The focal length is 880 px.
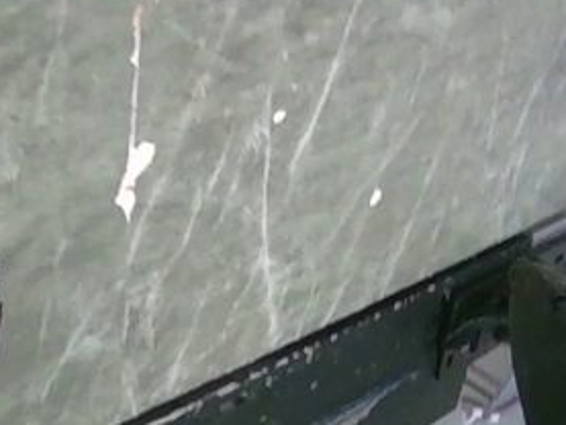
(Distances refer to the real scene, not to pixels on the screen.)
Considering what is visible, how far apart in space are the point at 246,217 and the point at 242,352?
0.079 m

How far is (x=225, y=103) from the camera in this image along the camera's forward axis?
0.378 m

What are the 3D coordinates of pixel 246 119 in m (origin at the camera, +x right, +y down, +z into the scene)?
(-0.016, -0.042, 0.392)

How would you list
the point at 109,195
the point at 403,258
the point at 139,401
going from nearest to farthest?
the point at 109,195 < the point at 139,401 < the point at 403,258

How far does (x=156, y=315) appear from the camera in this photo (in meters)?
0.396

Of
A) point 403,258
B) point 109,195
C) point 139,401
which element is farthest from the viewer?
point 403,258

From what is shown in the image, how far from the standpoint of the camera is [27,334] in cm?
34.5

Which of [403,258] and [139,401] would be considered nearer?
[139,401]

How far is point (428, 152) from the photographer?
518 millimetres

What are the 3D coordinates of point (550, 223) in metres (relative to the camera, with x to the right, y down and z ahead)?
(0.210, 0.008, 0.694)

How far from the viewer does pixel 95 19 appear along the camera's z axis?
314mm

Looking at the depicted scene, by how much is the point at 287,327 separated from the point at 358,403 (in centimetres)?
11.2

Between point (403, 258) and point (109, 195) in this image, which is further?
point (403, 258)

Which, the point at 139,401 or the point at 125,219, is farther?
the point at 139,401

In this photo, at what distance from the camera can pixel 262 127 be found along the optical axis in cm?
40.2

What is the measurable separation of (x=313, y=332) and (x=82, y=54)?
0.236 m

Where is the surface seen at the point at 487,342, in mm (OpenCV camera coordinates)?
(150, 95, 652)

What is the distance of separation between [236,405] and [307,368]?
55mm

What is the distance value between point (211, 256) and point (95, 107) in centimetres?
10.6

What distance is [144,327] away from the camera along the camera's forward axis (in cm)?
39.3

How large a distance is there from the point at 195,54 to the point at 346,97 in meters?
0.108

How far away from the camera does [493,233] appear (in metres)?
0.625

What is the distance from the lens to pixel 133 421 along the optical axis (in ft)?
1.355
